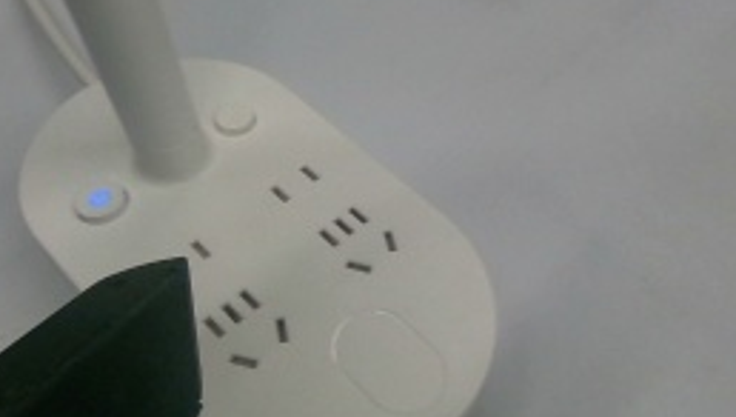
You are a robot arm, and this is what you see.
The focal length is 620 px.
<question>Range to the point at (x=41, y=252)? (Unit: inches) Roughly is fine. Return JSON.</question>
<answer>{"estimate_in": 9}</answer>
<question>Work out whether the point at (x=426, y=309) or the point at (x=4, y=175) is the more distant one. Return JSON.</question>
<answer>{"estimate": "point at (x=4, y=175)"}</answer>
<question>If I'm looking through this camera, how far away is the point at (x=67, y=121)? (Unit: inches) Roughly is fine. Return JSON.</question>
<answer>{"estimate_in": 9}</answer>
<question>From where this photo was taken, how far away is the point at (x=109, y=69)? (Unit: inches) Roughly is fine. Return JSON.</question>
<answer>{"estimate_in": 7}</answer>
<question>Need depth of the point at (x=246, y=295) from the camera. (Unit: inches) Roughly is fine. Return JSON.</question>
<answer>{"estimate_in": 7}</answer>
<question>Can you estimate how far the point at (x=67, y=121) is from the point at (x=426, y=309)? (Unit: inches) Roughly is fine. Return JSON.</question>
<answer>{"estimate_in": 6}</answer>
